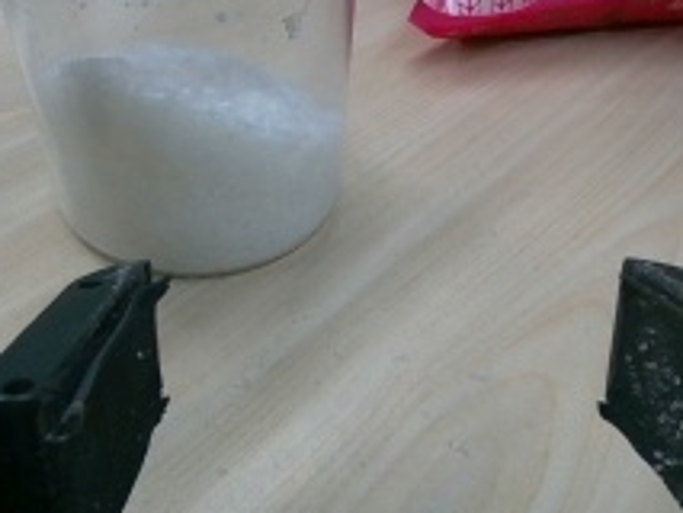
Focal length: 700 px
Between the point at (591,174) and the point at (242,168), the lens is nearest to the point at (242,168).
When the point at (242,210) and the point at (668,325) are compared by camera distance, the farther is the point at (242,210).
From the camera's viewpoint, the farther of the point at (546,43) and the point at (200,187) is the point at (546,43).
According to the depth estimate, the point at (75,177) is 16.0 cm from the camera.
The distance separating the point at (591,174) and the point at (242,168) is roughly 11.6 cm.
